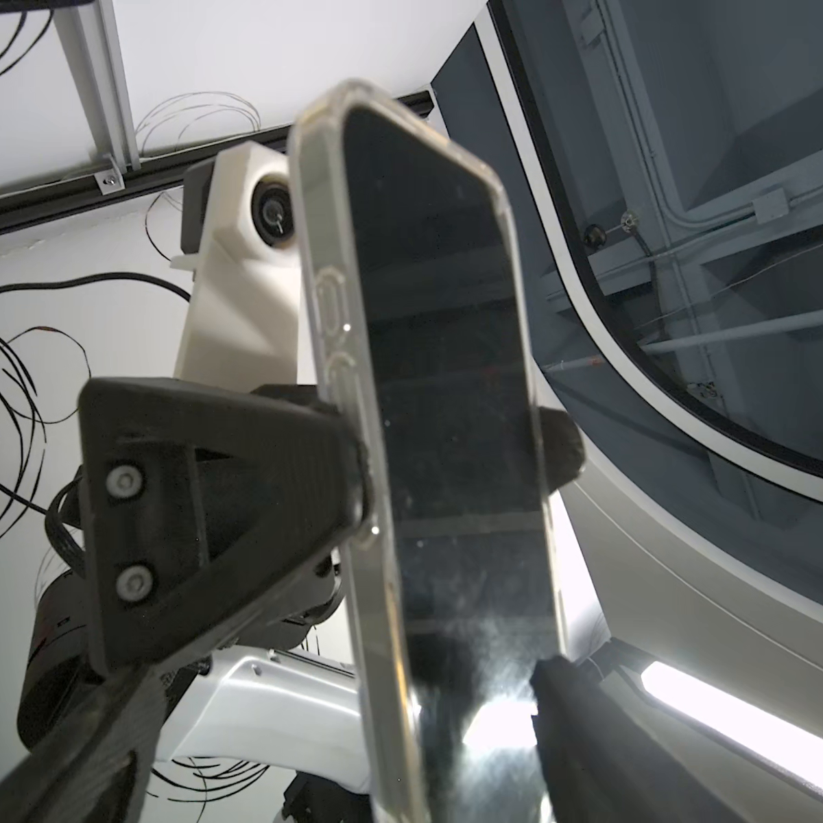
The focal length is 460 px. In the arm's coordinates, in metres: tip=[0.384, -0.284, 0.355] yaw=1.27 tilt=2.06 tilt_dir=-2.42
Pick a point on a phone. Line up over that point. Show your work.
Phone: at (400, 207)
Going straight down, the gripper lands at: (343, 676)
Error right in the picture ≈ -0.046 m (measured in the arm's xy plane; from this camera angle, the point appears right of the landing spot)
Error up in the picture ≈ -0.061 m (measured in the arm's xy plane; from this camera angle, the point appears above the landing spot)
Picture right, in the arm's axes = (cos(yaw), sin(yaw)) = (cos(1.27), sin(1.27)) = (0.296, 0.955)
Picture up, in the arm's axes = (-sin(yaw), cos(yaw)) = (-0.955, 0.296)
Move = error right × picture right + error up × picture up = -0.046 × (0.296, 0.955) + (-0.061) × (-0.955, 0.296) = (0.045, -0.062) m
Target = tip + move = (0.384, -0.284) + (0.045, -0.062) = (0.429, -0.346) m
Length of the move = √(0.045² + (-0.062)²) = 0.077 m
Lined up already (within 0.02 m)? 0.077 ≥ 0.02, so no
